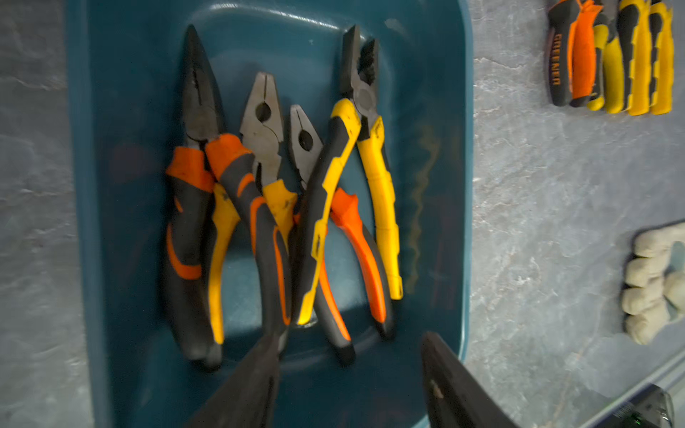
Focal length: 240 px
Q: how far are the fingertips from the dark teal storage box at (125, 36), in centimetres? 14.3 centimetres.
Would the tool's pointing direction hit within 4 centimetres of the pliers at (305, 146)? Nope.
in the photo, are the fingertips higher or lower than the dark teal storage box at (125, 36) Lower.
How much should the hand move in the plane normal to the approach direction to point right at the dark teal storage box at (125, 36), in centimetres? Left 8.6 centimetres, up 10.3 centimetres.
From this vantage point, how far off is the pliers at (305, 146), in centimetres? 15.3 centimetres.
